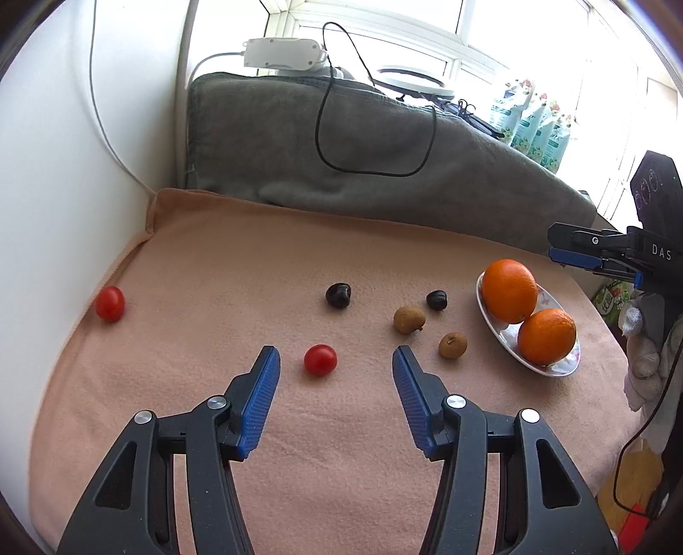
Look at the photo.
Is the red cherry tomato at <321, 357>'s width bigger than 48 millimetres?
no

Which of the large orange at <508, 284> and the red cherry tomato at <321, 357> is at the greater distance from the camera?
the large orange

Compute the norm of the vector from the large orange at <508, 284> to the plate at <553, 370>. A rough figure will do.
approx. 114 millimetres

